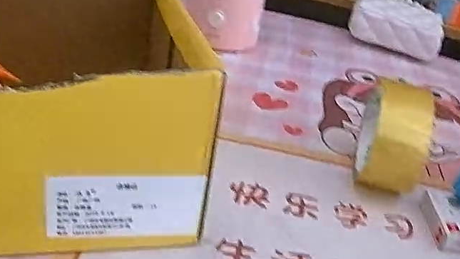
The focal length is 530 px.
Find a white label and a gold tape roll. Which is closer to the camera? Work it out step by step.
White label: pixel (125, 207), depth ~ 29.2 cm
Gold tape roll: pixel (394, 135), depth ~ 34.8 cm
Depths: 29.2 < 34.8
Answer: white label
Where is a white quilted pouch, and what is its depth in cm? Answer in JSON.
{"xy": [394, 25], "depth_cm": 62.3}
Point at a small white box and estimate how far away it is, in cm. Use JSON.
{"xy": [448, 221], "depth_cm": 35.1}
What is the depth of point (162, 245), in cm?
31.6
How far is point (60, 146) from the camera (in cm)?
25.8
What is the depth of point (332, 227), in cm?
35.4
